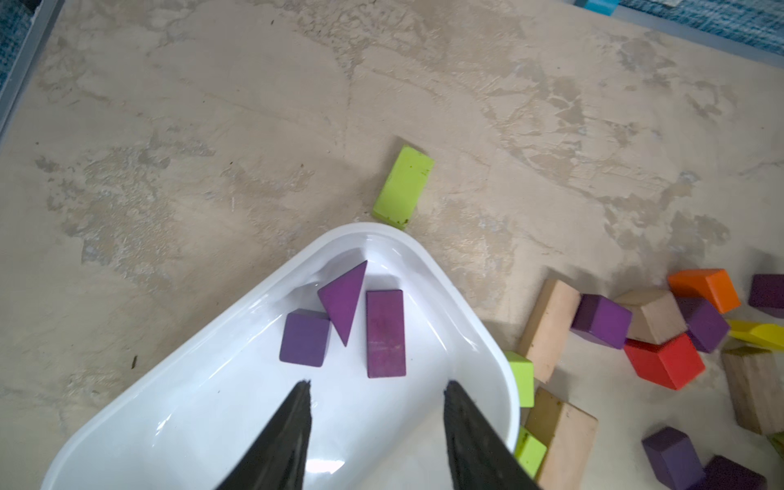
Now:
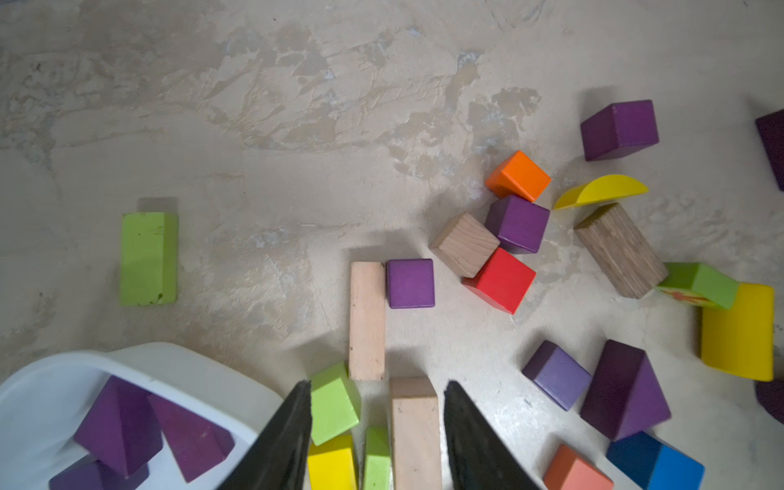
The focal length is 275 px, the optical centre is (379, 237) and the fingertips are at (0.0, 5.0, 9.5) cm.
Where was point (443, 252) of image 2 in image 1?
[641, 312]
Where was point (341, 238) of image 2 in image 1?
[544, 255]
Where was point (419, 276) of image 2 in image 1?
[616, 320]
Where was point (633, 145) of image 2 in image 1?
out of view
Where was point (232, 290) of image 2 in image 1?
[446, 247]
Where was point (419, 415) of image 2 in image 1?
[580, 427]
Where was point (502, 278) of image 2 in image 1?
[679, 359]
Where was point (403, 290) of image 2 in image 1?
[602, 323]
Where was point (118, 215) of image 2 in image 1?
[387, 141]
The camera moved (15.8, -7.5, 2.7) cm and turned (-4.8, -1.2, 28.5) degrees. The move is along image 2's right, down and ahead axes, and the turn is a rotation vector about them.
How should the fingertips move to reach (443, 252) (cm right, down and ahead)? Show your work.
Same point in image 1: (641, 312)
Lens distortion: small
Corrected for the turn = (641, 312) rotated by (4.8, 1.2, -28.5) degrees = (651, 153)
Parallax in x = 651 - 443 = 208 px
Pixels from centre = 651 - 379 = 272 px
Depth = (focal length × move right - pixels from centre × move ahead) / parallax = (275 × 15.8 - 272 × 2.7) / 208 = (4345 - 734.4) / 208 = 3610.6 / 208 = 17.4 cm
Right of the camera = (x - centre x) × depth / focal length = (443 - 379) × 17.4 / 275 = 4.0 cm
Down from the camera = (y - centre y) × depth / focal length = (252 - 237) × 17.4 / 275 = 0.9 cm
Offset = (right, down, depth) - fingertips = (4.0, 0.9, 17.4) - (0.0, 5.0, 9.5) = (4.0, -4.1, 7.9) cm
If I closed now, would that point be between the fingertips? no
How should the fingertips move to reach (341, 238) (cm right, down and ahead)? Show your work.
Same point in image 1: (544, 255)
Lens distortion: small
Corrected for the turn = (544, 255) rotated by (4.8, 1.2, -28.5) degrees = (536, 149)
Parallax in x = 536 - 341 = 195 px
Pixels from centre = 536 - 379 = 157 px
Depth = (focal length × move right - pixels from centre × move ahead) / parallax = (275 × 15.8 - 157 × 2.7) / 195 = (4345 - 423.9) / 195 = 3921.1 / 195 = 20.1 cm
Right of the camera = (x - centre x) × depth / focal length = (341 - 379) × 20.1 / 275 = -2.8 cm
Down from the camera = (y - centre y) × depth / focal length = (238 - 237) × 20.1 / 275 = 0.1 cm
Offset = (right, down, depth) - fingertips = (-2.8, 0.1, 20.1) - (0.0, 5.0, 9.5) = (-2.8, -4.9, 10.6) cm
If I closed now, would that point be between the fingertips? no
